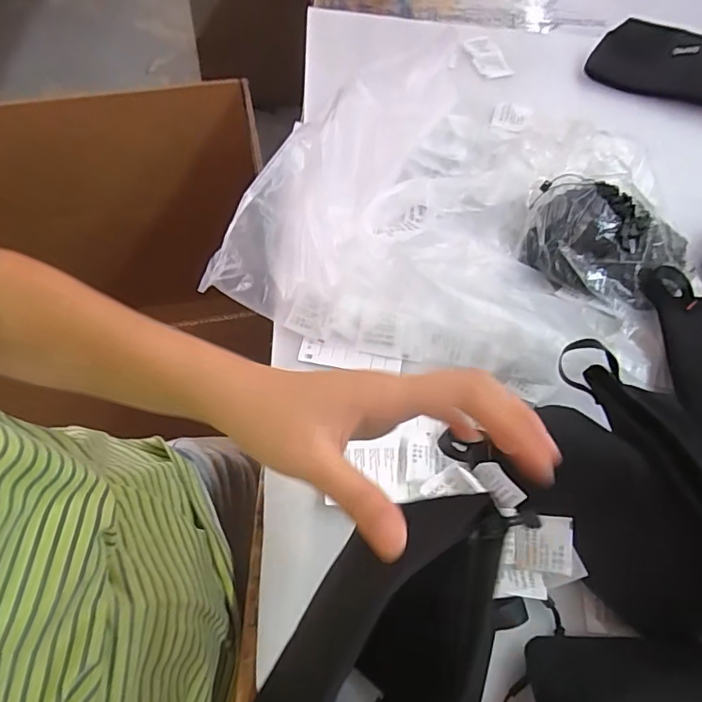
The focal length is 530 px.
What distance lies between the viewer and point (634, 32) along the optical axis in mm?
660

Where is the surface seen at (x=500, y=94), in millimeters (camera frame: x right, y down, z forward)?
(186, -314, 686)

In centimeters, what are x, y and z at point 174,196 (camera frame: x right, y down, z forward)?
(-36.4, -31.4, 113.1)

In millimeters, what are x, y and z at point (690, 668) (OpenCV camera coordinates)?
(200, 188, 294)

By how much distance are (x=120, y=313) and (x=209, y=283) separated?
0.555 feet

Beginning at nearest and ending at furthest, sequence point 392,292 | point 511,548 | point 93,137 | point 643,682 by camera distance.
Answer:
point 643,682
point 511,548
point 392,292
point 93,137

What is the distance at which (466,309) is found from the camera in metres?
0.404

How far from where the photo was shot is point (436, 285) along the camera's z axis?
0.404 m

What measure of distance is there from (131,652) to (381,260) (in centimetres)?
31.5

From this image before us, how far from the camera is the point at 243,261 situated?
18.26 inches

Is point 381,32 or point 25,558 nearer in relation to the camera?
point 25,558

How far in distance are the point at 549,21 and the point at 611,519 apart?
0.714m

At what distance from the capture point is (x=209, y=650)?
1.149 ft

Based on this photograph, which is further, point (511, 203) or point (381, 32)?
point (381, 32)

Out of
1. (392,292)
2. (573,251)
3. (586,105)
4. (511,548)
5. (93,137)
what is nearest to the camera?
(511,548)

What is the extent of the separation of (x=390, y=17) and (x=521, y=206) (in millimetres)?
396

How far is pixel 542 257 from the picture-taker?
491 millimetres

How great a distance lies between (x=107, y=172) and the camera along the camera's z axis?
1.130m

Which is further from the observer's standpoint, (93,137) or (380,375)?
(93,137)

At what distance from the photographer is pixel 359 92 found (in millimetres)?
543

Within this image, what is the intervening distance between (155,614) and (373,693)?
5.83 inches

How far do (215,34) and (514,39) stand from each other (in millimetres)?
1278

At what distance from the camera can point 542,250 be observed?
0.490m
